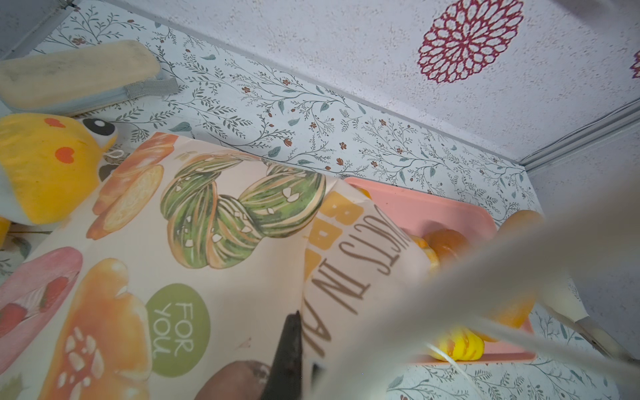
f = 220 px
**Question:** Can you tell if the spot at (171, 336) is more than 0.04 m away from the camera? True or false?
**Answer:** True.

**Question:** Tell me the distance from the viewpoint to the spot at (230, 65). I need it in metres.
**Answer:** Estimated at 0.440 m.

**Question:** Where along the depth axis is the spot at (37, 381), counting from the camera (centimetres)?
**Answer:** Somewhere near 10.3 cm.

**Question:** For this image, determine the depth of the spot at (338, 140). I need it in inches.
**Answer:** The camera is 17.9 in from the spot at (338, 140).

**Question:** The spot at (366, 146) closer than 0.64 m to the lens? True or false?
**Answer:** True.

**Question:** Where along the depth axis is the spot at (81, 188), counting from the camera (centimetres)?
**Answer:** The depth is 22.7 cm.

